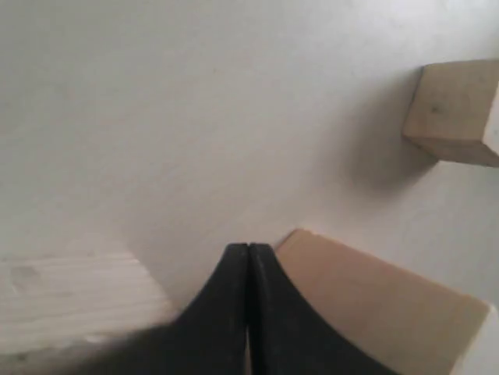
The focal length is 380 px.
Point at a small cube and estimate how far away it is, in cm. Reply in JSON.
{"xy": [453, 119], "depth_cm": 17.8}
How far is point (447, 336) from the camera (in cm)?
10.4
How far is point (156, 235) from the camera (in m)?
0.134
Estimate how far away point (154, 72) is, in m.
0.127
